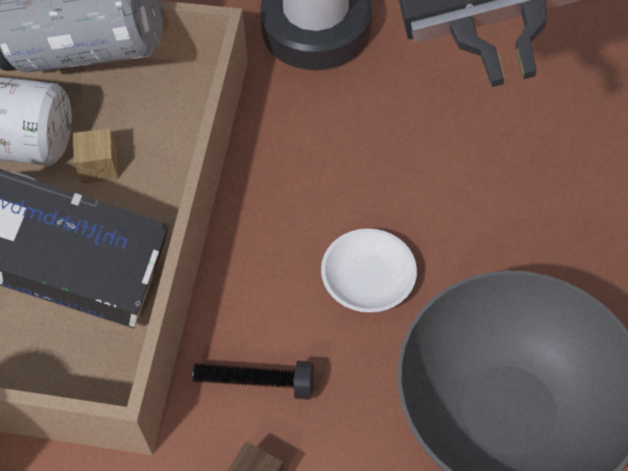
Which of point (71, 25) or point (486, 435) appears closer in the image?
point (486, 435)

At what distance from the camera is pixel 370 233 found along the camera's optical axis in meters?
0.868

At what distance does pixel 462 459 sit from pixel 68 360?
0.325 m

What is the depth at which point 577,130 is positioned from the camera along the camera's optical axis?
94.0cm

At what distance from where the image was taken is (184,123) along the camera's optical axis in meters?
0.948

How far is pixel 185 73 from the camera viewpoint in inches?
38.54

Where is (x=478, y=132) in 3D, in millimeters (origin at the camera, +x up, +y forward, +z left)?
(95, 941, -151)

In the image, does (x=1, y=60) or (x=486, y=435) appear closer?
(x=486, y=435)

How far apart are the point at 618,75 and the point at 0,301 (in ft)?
1.983

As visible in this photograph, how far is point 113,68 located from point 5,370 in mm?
323

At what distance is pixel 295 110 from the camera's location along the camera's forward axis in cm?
95.7

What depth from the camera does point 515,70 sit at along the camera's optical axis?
0.978 metres

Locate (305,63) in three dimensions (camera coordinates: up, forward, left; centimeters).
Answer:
(16.5, 96.9, 0.9)

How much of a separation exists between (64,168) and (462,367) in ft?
1.313

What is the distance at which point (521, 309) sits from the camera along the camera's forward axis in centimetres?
81.3

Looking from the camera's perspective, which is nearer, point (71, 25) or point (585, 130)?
point (71, 25)

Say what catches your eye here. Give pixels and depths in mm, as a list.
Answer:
- bowl (368, 270): 864 mm
- box (50, 244): 797 mm
- block (95, 156): 890 mm

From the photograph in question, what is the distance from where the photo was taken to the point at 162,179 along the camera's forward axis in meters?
0.916
